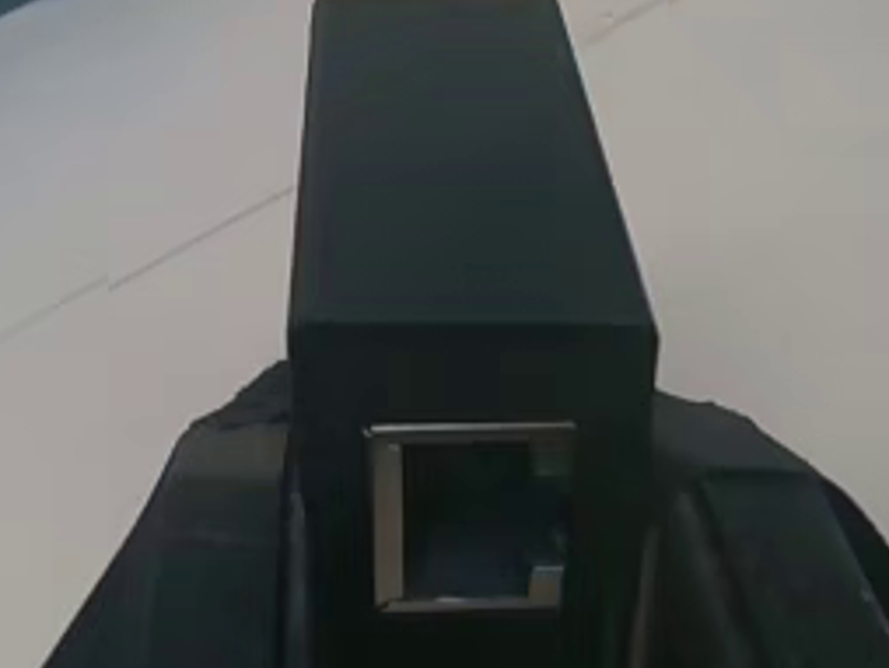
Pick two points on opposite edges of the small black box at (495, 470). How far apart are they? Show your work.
Real size: about 1.9 cm
Opposite edges: (299, 470), (649, 470)
Apparent size = 649 - 299 = 350 px
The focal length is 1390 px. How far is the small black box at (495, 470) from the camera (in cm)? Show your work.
Distance from the camera = focal length * real size / apparent size = 1390 * 1.9 / 350 = 7.5 cm
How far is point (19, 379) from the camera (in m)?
0.194
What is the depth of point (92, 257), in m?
0.215
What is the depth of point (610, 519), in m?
0.076
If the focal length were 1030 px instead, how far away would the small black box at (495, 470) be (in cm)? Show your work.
Distance from the camera = focal length * real size / apparent size = 1030 * 1.9 / 350 = 5.6 cm
